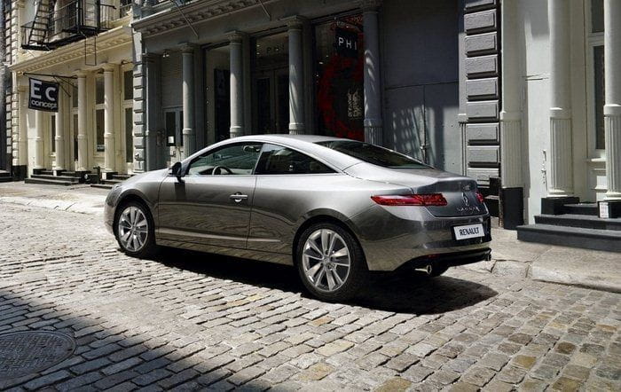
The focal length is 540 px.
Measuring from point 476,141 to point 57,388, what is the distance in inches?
340

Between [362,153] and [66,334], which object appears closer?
[66,334]

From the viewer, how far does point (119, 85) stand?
813 inches

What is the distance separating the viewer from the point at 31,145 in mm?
25875

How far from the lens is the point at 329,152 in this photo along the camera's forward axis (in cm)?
540

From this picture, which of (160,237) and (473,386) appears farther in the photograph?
(160,237)

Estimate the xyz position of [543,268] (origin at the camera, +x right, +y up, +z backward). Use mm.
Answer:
(2694, -836, -6301)

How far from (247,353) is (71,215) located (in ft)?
33.9

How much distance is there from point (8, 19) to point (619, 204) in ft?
92.9

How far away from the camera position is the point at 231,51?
50.3 ft

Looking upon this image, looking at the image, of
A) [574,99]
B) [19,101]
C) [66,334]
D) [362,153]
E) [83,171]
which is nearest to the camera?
[66,334]

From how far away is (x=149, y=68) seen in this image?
18.2 meters

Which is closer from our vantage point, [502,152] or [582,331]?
[582,331]

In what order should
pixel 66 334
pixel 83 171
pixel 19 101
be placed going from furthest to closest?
pixel 19 101 > pixel 83 171 > pixel 66 334

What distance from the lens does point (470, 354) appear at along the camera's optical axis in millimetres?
3736

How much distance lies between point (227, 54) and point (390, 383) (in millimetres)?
14971

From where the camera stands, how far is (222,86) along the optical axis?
16938mm

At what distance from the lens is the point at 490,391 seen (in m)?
3.13

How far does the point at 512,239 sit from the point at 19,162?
24729 millimetres

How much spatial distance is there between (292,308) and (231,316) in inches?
22.8

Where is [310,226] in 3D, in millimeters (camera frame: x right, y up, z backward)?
(4, -290, -5156)

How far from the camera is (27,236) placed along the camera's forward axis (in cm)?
922

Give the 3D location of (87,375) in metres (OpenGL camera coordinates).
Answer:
(-1.36, -1.09, -3.31)
